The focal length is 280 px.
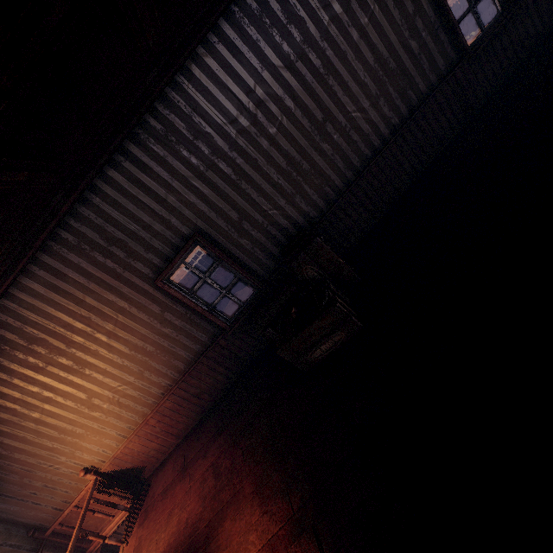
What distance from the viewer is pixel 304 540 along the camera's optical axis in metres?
2.59

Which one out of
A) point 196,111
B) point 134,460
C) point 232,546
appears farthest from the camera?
point 134,460

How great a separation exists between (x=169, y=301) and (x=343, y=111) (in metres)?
4.09

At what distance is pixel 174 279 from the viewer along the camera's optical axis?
48.8 ft

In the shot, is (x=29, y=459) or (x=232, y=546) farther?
(x=29, y=459)

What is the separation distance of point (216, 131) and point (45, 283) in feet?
10.9

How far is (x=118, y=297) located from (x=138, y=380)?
159 centimetres

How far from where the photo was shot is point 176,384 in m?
5.04

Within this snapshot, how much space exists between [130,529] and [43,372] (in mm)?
3169

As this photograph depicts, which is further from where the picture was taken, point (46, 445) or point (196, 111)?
point (46, 445)

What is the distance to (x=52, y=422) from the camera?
4723 millimetres

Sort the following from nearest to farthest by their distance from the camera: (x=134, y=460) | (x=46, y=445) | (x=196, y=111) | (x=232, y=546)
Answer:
1. (x=232, y=546)
2. (x=196, y=111)
3. (x=46, y=445)
4. (x=134, y=460)

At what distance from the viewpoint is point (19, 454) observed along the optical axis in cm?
476

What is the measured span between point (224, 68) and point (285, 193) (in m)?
1.85

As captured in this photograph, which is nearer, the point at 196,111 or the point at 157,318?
the point at 196,111

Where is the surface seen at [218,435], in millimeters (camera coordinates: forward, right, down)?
(4648, -981, 2666)

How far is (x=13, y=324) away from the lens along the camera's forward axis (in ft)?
13.5

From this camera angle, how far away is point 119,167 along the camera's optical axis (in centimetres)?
381

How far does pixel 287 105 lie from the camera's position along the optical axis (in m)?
4.09

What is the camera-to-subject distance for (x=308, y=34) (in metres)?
3.87

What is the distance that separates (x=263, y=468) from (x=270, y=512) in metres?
0.49

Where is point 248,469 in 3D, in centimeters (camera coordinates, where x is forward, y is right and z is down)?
(368, -37, 257)

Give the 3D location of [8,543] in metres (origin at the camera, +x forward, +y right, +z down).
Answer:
(4.91, -4.77, 4.75)
